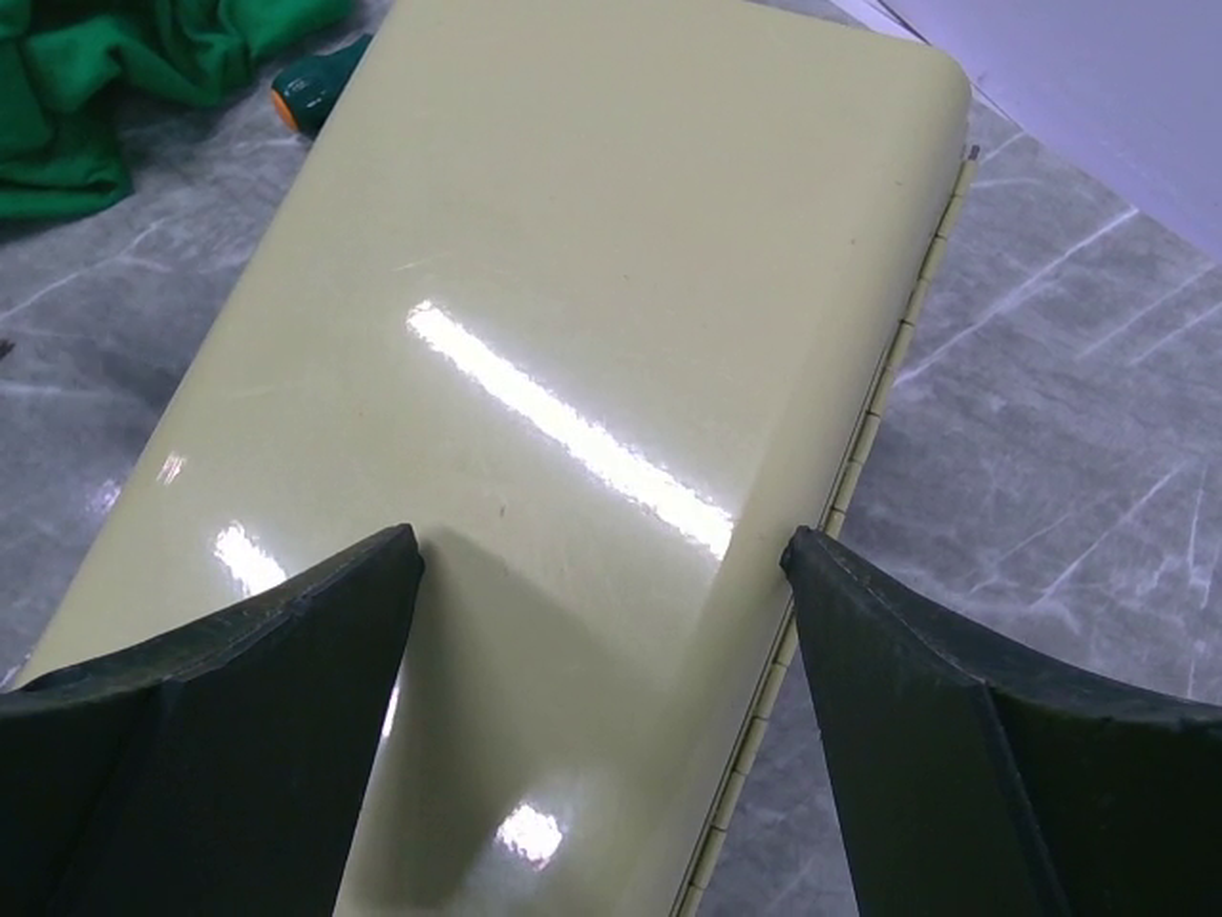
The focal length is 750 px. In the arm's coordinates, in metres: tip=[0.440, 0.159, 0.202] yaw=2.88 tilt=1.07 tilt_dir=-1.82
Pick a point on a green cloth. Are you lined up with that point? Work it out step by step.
Green cloth: pixel (188, 52)
Spot straight below the gripper: (599, 547)
Gap right in the picture ≈ -0.214 m
Gap up in the picture ≈ 0.251 m
Picture right, in the arm's axes = (cos(yaw), sin(yaw)) = (cos(2.88), sin(2.88)) = (-0.966, 0.259)
Picture up, in the arm's axes = (-sin(yaw), cos(yaw)) = (-0.259, -0.966)
Move = gap right × picture right + gap up × picture up = -0.214 × (-0.966, 0.259) + 0.251 × (-0.259, -0.966) = (0.142, -0.298) m
New position = tip + move = (0.440, 0.159) + (0.142, -0.298) = (0.582, -0.139) m
Distance to move = √(0.142² + (-0.298)²) = 0.330 m
Lined up (within 0.02 m)? 0.330 ≥ 0.02, so no
